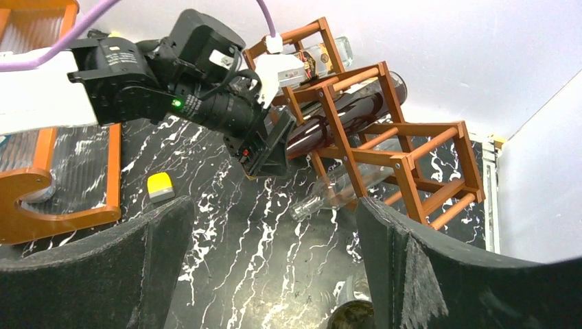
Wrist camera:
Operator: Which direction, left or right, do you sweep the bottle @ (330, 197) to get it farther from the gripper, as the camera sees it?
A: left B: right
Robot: B
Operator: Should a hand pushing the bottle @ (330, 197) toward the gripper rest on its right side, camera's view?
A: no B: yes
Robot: B
